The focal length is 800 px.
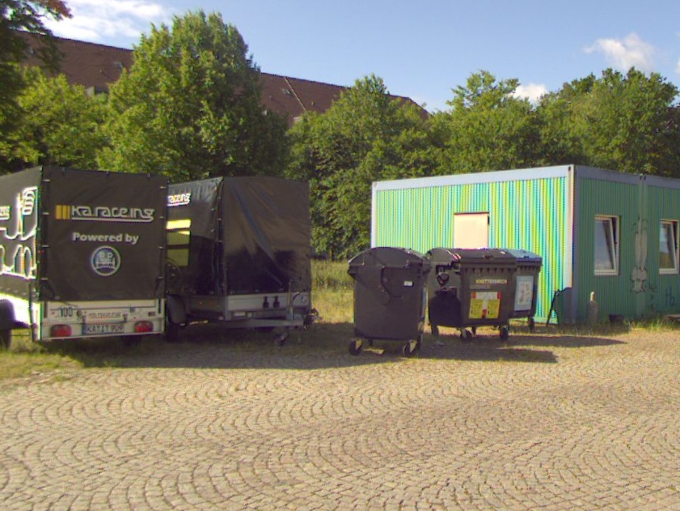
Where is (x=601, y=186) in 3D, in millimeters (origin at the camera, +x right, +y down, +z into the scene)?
(5278, -1323, 15595)

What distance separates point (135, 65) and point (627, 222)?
28.8 m

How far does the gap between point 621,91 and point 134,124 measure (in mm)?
31792

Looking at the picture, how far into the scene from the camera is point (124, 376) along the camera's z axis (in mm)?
9060

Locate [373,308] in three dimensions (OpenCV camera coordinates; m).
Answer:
(0.47, 0.68, 10.86)

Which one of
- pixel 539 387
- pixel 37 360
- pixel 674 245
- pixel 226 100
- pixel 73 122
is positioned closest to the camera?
pixel 539 387

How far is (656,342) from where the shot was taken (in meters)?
12.2

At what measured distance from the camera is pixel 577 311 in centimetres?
1510

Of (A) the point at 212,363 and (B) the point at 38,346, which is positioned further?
(B) the point at 38,346

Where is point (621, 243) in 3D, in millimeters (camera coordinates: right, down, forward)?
(5847, -246, 16057)

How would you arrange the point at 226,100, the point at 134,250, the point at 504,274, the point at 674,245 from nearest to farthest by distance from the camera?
the point at 134,250 → the point at 504,274 → the point at 674,245 → the point at 226,100

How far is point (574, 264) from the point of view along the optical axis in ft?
49.5

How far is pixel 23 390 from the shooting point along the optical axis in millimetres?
8010

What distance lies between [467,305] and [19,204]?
6.51 meters

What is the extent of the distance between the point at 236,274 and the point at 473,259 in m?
3.68

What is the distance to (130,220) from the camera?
10.5m

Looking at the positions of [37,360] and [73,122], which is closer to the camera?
[37,360]

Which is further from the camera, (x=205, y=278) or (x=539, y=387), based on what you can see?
(x=205, y=278)

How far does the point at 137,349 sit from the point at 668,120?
50.6 meters

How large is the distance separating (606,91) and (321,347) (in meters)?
47.8

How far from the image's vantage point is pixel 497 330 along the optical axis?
12.9 m

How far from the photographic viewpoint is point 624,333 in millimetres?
13221

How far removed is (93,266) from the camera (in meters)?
10.3
